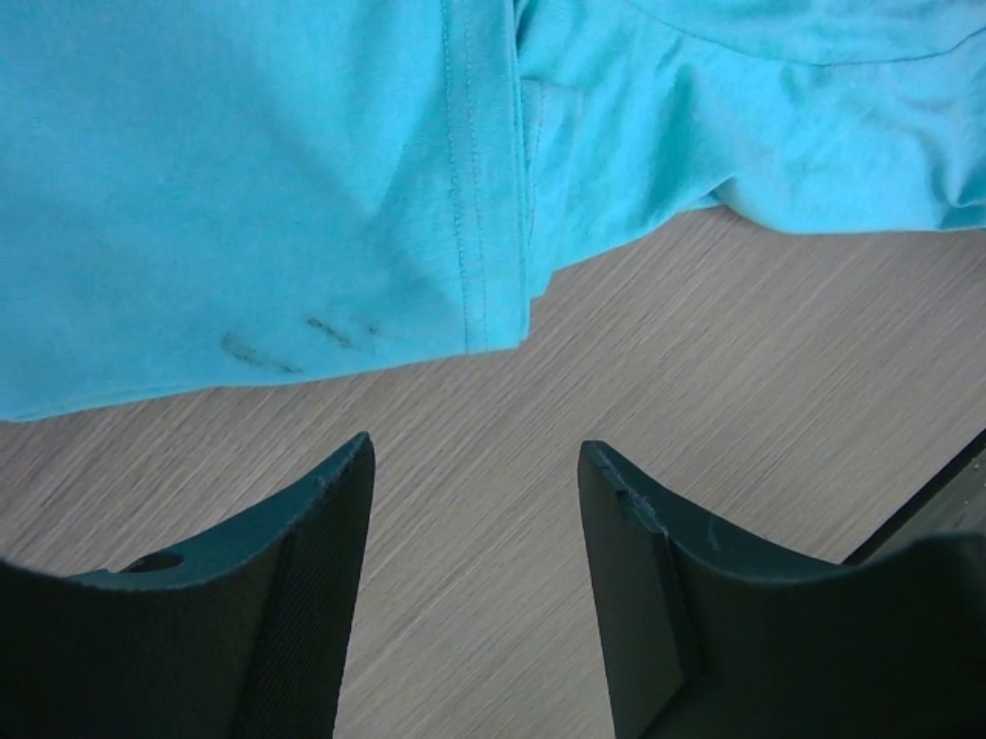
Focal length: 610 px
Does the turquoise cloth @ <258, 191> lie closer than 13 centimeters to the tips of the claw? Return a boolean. True
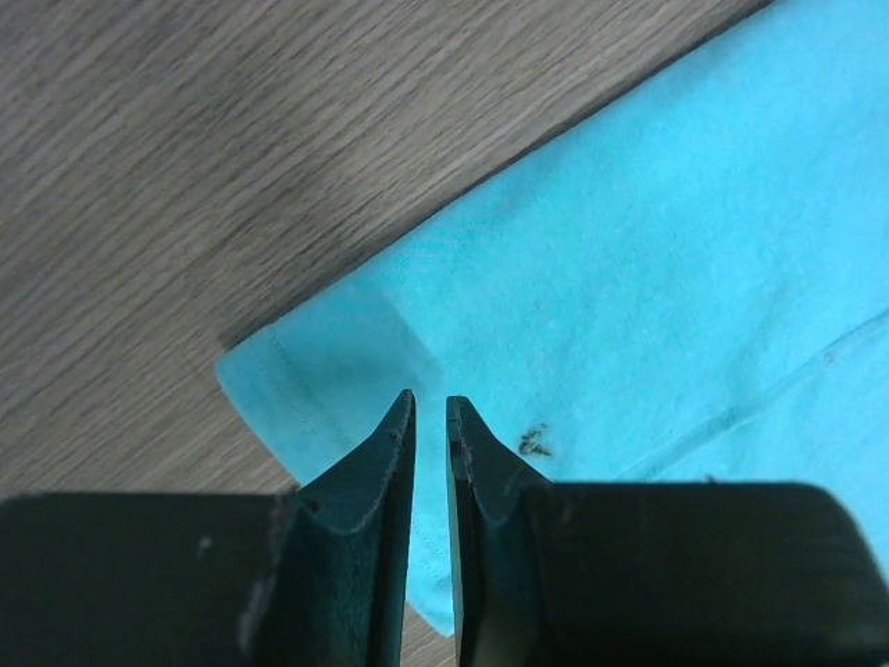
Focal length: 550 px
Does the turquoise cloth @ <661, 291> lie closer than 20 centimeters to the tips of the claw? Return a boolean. True
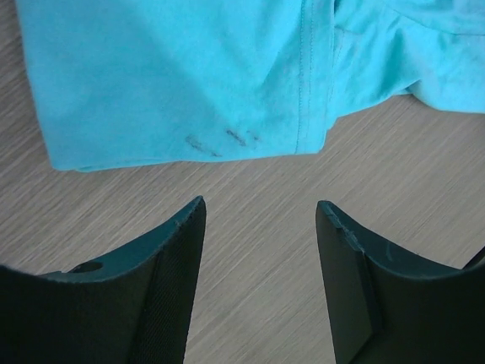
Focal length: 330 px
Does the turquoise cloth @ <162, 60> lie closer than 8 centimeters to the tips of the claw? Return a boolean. False
